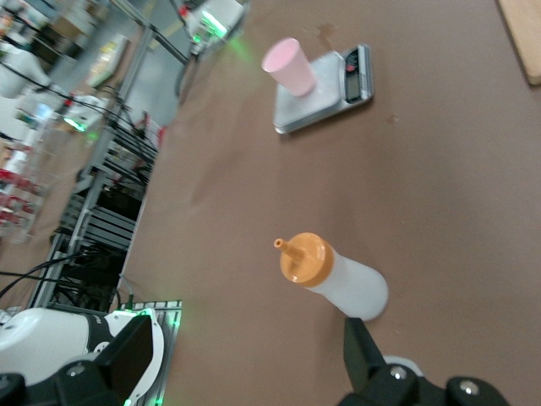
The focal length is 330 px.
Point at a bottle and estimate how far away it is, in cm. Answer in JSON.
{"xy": [340, 277], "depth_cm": 32.9}
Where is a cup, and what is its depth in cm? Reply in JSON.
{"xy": [292, 66], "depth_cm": 57.5}
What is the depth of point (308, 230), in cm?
53.8
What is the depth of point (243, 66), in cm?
92.7
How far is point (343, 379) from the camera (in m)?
0.405
